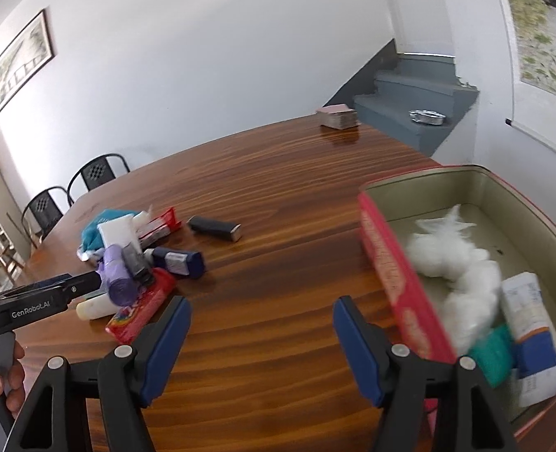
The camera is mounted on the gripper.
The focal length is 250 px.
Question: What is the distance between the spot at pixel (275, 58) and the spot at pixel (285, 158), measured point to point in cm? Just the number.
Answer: 152.1

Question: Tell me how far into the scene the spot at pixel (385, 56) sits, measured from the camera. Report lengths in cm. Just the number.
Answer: 157.4

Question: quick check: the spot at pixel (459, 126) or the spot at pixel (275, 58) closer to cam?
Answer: spot at pixel (459, 126)

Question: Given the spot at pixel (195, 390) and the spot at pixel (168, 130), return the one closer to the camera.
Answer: spot at pixel (195, 390)

